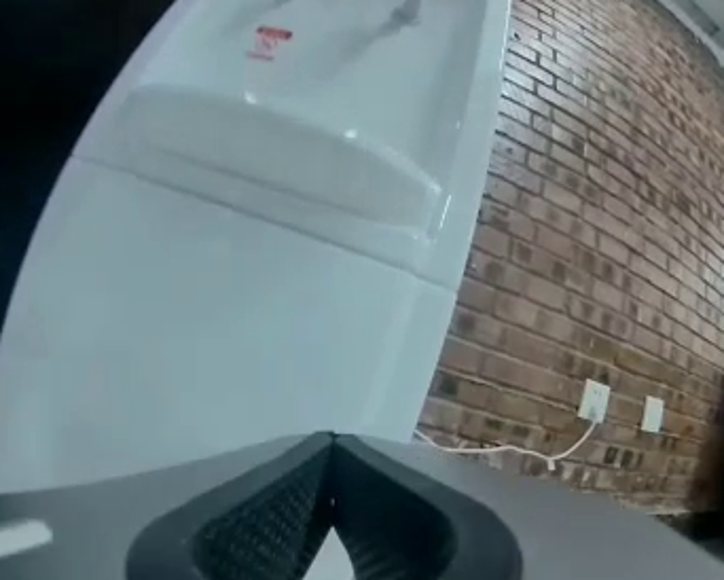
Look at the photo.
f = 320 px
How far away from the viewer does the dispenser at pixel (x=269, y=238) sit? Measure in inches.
7.3in from the camera.
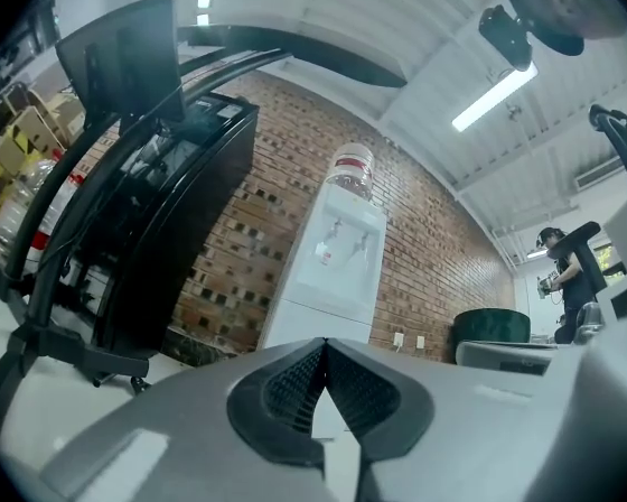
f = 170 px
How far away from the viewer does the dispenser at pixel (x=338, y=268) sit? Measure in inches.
21.0in from the camera.
